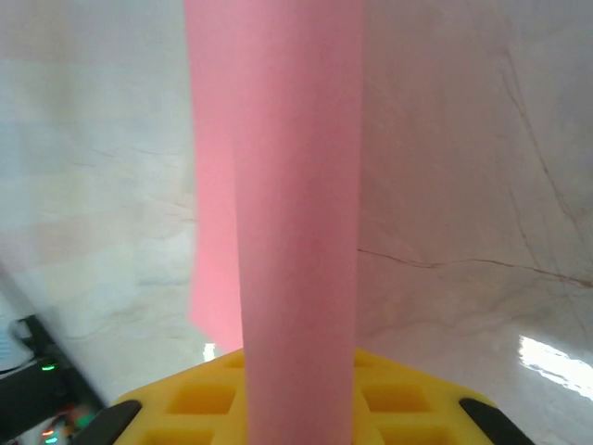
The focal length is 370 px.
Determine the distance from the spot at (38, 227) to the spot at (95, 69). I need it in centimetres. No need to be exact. 22
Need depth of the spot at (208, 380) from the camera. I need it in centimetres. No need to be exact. 7
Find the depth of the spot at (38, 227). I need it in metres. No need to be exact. 0.36
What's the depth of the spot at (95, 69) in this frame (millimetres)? 208
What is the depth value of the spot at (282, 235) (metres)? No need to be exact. 0.05
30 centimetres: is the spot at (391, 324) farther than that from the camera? No
